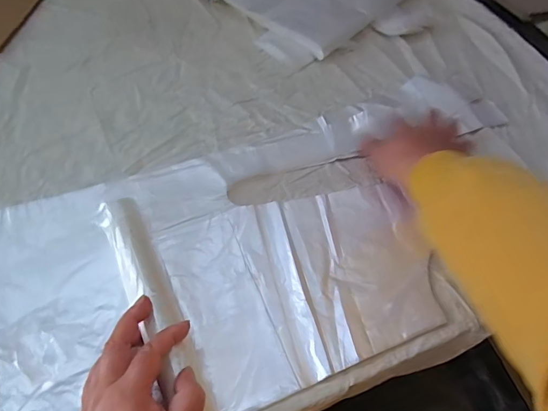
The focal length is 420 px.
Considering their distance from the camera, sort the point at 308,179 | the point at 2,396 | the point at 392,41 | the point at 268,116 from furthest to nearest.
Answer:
the point at 392,41
the point at 268,116
the point at 308,179
the point at 2,396

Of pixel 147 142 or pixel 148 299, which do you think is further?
pixel 147 142

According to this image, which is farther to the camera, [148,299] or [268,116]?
[268,116]

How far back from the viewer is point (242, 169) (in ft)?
1.728

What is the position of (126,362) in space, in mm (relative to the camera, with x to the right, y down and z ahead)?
(-123, 132, 340)

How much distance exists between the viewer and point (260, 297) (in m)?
0.439

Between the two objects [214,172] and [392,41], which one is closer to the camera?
[214,172]

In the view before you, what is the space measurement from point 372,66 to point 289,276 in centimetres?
39.2

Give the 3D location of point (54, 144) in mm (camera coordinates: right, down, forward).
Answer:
(-281, -75, 542)

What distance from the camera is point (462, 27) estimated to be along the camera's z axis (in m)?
0.729

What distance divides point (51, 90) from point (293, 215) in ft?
1.255

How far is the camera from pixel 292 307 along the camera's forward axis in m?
0.432

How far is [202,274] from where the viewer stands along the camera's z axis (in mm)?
448

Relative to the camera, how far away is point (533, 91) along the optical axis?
0.657 m

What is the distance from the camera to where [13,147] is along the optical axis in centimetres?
53.0

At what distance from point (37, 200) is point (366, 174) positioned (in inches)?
15.46

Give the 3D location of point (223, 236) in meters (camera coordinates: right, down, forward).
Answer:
(-0.057, 0.037, 0.474)

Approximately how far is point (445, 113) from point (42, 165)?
0.534 metres

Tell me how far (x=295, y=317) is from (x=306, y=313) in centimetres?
1.1

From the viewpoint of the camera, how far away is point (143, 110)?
581mm

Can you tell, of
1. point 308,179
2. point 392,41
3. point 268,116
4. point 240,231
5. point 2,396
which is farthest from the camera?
point 392,41

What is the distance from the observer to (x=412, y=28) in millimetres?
712

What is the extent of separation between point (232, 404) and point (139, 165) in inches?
12.09
